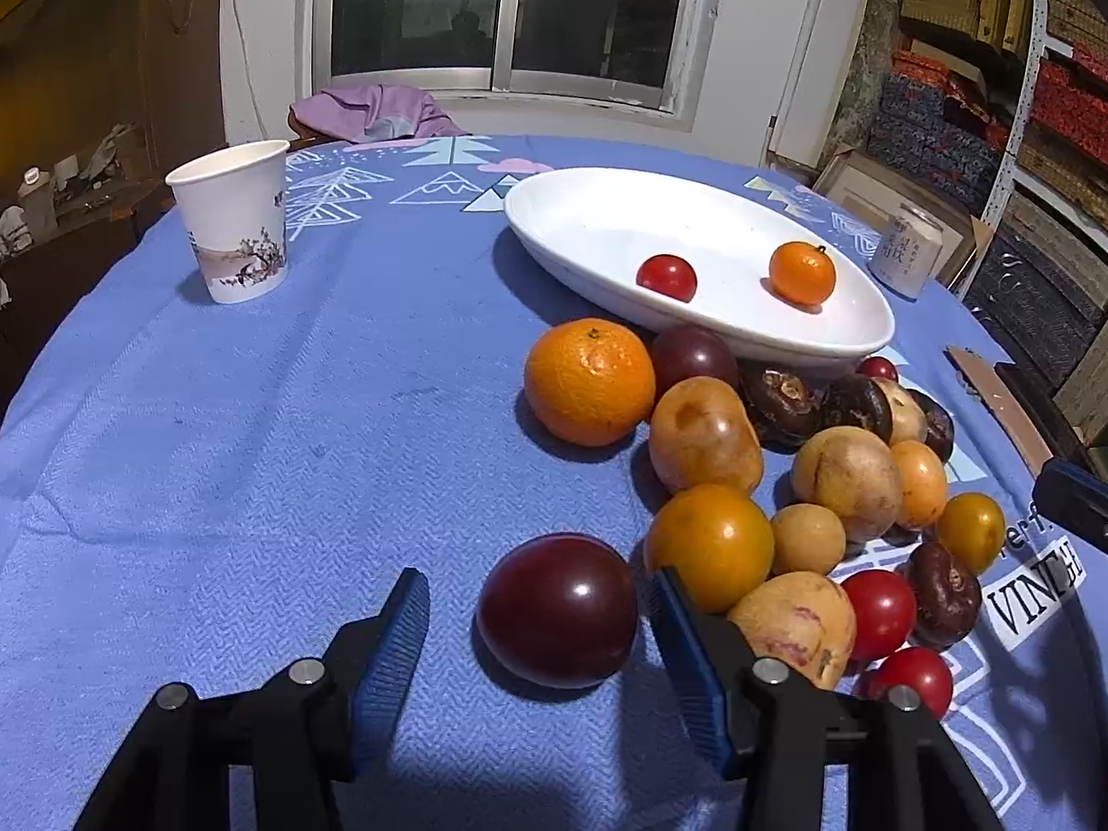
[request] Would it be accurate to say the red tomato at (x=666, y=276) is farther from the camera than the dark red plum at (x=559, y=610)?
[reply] Yes.
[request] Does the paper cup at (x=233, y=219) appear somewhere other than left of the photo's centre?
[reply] No.
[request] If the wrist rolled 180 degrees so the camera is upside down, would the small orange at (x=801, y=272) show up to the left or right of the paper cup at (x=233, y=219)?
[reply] Left.
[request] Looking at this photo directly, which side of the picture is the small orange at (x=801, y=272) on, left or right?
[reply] Right.
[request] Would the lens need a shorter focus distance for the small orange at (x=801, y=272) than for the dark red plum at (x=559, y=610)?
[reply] No.
